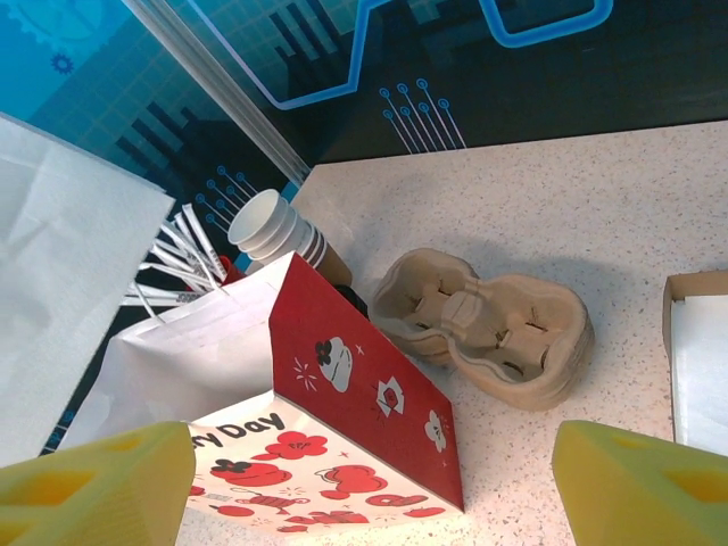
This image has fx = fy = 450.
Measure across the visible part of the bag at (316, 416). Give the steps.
Physical size ≈ 32.7 cm
Edge pixels: (132, 327), (461, 487)
Size in the image = √((461 - 132)² + (487 - 327)²) = 366 px
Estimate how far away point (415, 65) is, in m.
0.62
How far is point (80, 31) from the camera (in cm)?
70.3
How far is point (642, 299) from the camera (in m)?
0.42
